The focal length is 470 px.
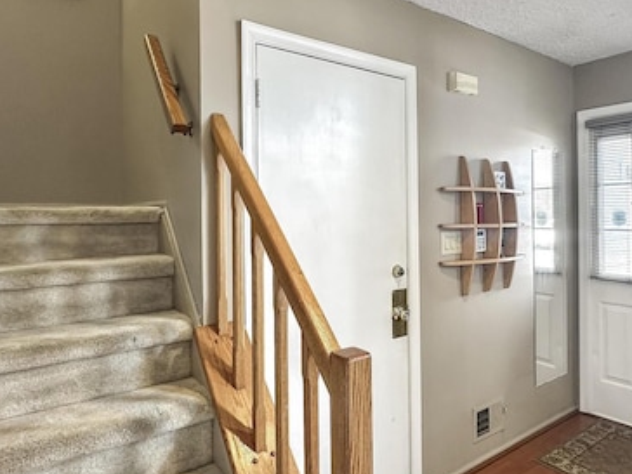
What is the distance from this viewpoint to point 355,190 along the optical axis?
207 cm

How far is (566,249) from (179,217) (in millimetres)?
2530

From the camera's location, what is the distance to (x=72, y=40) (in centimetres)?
278

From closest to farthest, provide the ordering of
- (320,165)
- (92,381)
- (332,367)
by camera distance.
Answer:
(332,367) < (92,381) < (320,165)

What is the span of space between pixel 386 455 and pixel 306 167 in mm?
1354

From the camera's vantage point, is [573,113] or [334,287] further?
[573,113]

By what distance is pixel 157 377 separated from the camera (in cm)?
167

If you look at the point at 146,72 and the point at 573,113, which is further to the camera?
the point at 573,113

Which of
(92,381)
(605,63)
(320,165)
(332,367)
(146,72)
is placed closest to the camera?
(332,367)

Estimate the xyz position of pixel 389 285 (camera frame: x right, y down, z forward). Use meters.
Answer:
(0.36, 0.22, 2.18)

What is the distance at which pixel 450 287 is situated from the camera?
7.91ft

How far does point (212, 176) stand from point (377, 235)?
0.79m

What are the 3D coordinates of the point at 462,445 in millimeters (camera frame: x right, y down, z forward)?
(793, 1101, 2465)

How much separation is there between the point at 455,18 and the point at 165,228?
181 centimetres

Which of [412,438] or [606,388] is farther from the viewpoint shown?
[606,388]

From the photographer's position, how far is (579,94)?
3.07 m

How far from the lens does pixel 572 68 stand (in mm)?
3092

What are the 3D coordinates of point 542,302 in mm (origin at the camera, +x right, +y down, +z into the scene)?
(1477, 425, 2905)

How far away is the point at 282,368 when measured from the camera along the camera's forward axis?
4.21 ft

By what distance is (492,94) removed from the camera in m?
2.60

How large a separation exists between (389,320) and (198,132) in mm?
1162

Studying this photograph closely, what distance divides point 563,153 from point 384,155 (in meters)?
1.64

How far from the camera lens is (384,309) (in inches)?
85.1
